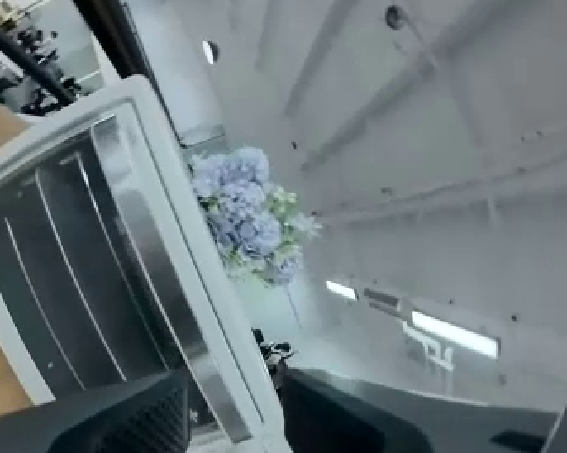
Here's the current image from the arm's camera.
<question>quick q: the spot at pixel (270, 103) farther from cam than the spot at pixel (427, 291)?</question>
<answer>Yes.</answer>
<question>How far away does the spot at pixel (404, 118) sit from the point where this was shot?</question>
<answer>Maybe 3.04 m.</answer>
<question>From where the camera is, is the spot at pixel (447, 152) the more distant one compared to the spot at pixel (371, 63)?</question>
<answer>No.</answer>
<question>Calculate the distance from the spot at pixel (319, 212) to the spot at pixel (404, 118).</question>
<answer>I get 3.39 m.</answer>
